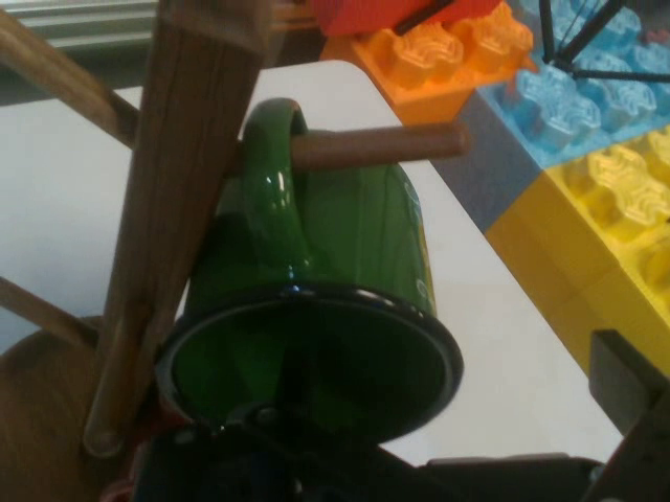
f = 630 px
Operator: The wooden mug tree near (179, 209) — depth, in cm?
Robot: 16.5 cm.
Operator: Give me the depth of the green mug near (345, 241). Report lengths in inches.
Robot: 6.8 in.
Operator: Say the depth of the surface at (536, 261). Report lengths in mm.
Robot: 922 mm.
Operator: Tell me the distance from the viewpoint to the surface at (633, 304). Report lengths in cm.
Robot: 81.2 cm.
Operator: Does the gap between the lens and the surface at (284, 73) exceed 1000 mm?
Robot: No.
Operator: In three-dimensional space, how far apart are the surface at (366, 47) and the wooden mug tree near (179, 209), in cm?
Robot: 74.7 cm.
